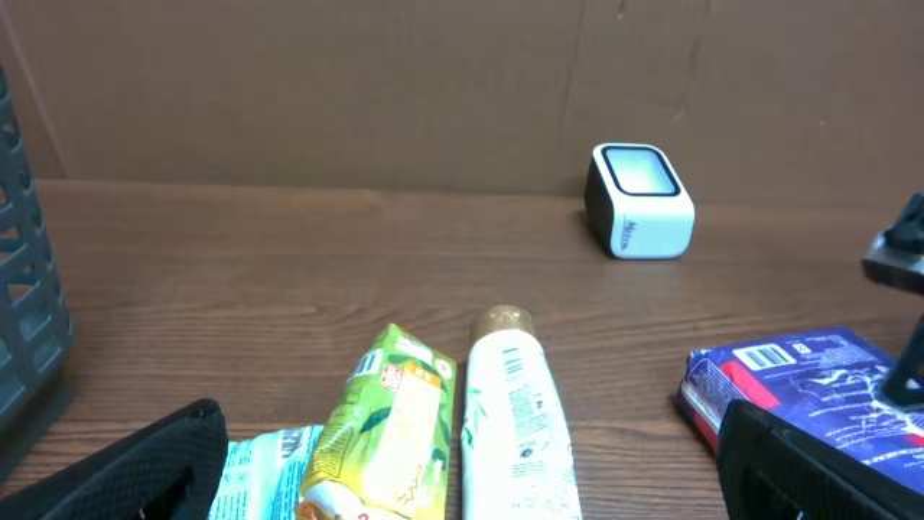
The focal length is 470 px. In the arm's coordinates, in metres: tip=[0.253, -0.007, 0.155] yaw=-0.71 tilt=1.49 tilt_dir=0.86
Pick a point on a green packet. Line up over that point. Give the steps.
Green packet: at (377, 475)
Where the gripper would land: below the picture
Offset right in the picture ≈ -0.031 m
Offset up in the picture ≈ 0.074 m
Picture right, in the arm's axes = (cos(yaw), sin(yaw)) = (cos(-0.71), sin(-0.71)) = (0.758, -0.652)
Picture up, in the arm's axes = (-sin(yaw), cos(yaw)) = (0.652, 0.758)
Move = offset right × picture right + offset up × picture up = -0.031 × (0.758, -0.652) + 0.074 × (0.652, 0.758) = (0.025, 0.076) m
Target = tip + move = (0.253, -0.007) + (0.025, 0.076) = (0.278, 0.069) m
Length of the move = √(0.025² + 0.076²) = 0.080 m
Lined up to begin with (within 0.02 m)? 0.080 ≥ 0.02, so no
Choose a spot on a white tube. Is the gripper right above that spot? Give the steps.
White tube: at (517, 462)
Where the gripper would land: below the picture
Offset right in the picture ≈ 0.038 m
Offset up in the picture ≈ 0.086 m
Picture right, in the arm's axes = (cos(yaw), sin(yaw)) = (cos(-0.71), sin(-0.71)) = (0.758, -0.652)
Picture up, in the arm's axes = (-sin(yaw), cos(yaw)) = (0.652, 0.758)
Move = offset right × picture right + offset up × picture up = 0.038 × (0.758, -0.652) + 0.086 × (0.652, 0.758) = (0.085, 0.040) m
Target = tip + move = (0.253, -0.007) + (0.085, 0.040) = (0.338, 0.033) m
Length of the move = √(0.085² + 0.040²) = 0.094 m
Lined up (within 0.02 m)? 0.094 ≥ 0.02, so no
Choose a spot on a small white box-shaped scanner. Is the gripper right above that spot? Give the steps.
Small white box-shaped scanner: at (637, 200)
Where the gripper would land: below the picture
Offset right in the picture ≈ 0.185 m
Offset up in the picture ≈ 0.380 m
Picture right, in the arm's axes = (cos(yaw), sin(yaw)) = (cos(-0.71), sin(-0.71)) = (0.758, -0.652)
Picture up, in the arm's axes = (-sin(yaw), cos(yaw)) = (0.652, 0.758)
Move = offset right × picture right + offset up × picture up = 0.185 × (0.758, -0.652) + 0.380 × (0.652, 0.758) = (0.388, 0.167) m
Target = tip + move = (0.253, -0.007) + (0.388, 0.167) = (0.641, 0.160) m
Length of the move = √(0.388² + 0.167²) = 0.422 m
Lined up (within 0.02 m)? 0.422 ≥ 0.02, so no
